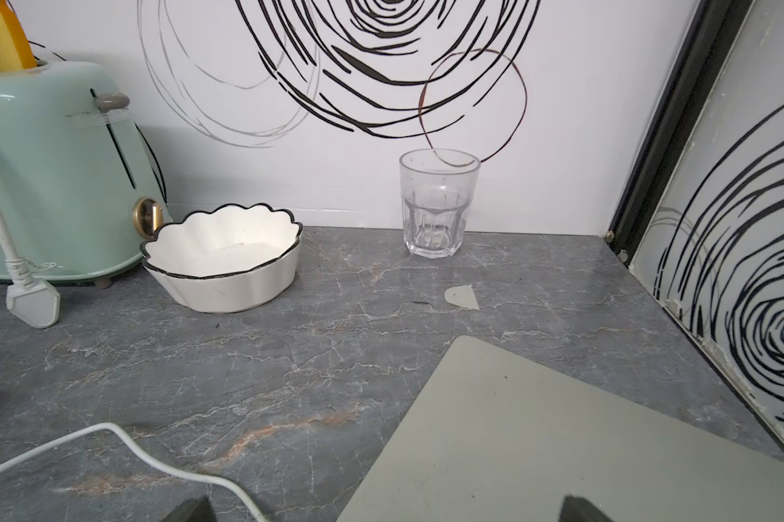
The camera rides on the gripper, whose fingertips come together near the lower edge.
lateral correction for the toaster located at (58, 141):
left: 10.2 in
tool-frame up/down offset to the toaster located at (58, 141):
up: 2.8 in
the toaster located at (58, 141) along-axis offset from the jaw tips:
9.5 in
